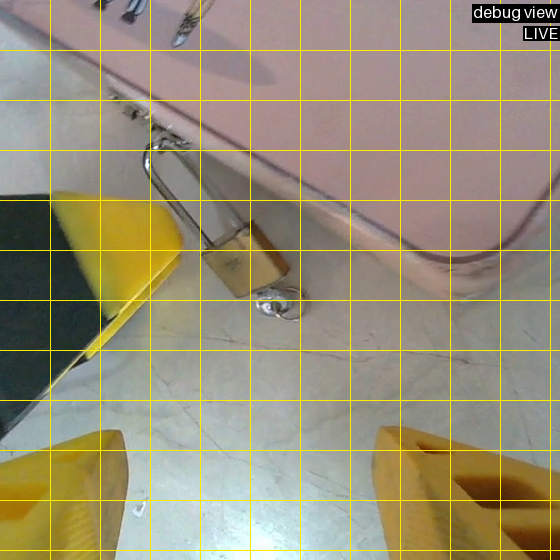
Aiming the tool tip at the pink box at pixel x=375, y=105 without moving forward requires 3 cm right and 6 cm up.
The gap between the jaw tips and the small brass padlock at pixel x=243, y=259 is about 10 cm.
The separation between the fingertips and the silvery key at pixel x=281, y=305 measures 11 cm.
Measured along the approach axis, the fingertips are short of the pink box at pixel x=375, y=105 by 5 cm.
